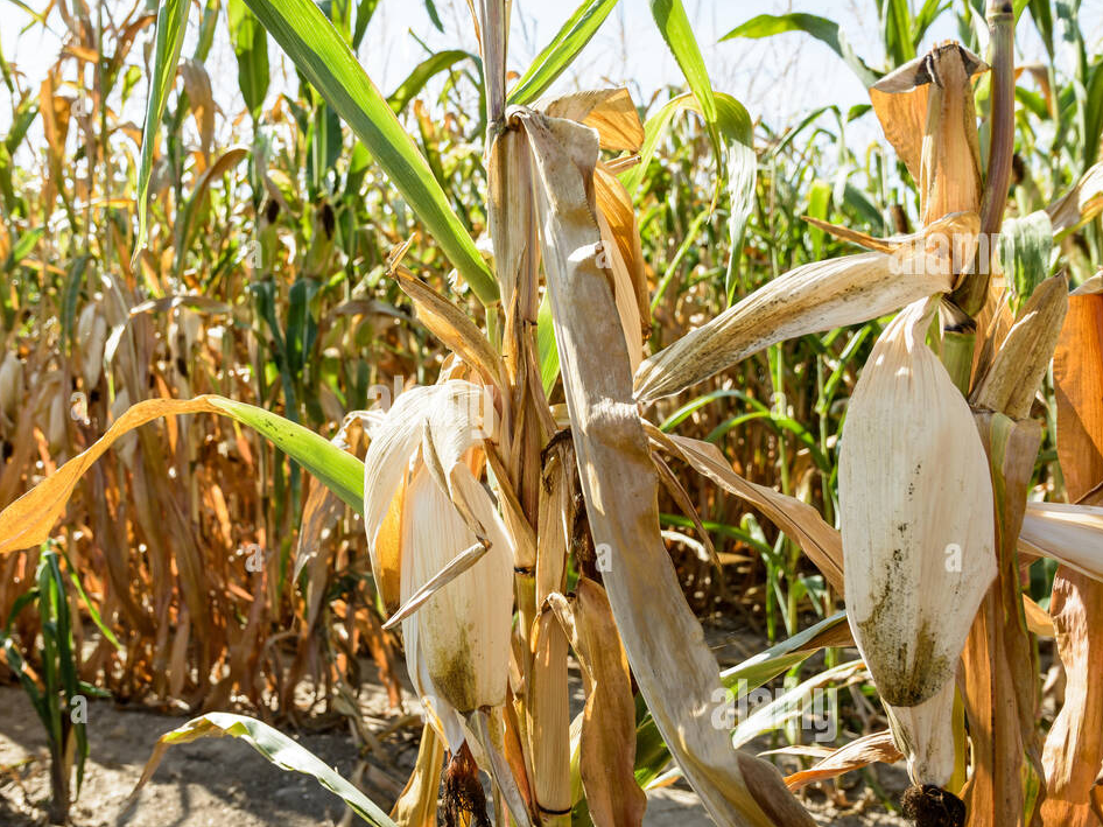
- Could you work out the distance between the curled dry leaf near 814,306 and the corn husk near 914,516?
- 13.0 centimeters
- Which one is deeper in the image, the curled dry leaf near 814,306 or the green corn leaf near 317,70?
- The green corn leaf
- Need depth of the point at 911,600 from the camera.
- 61.6 centimeters
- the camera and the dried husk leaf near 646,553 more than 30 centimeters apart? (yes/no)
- Yes
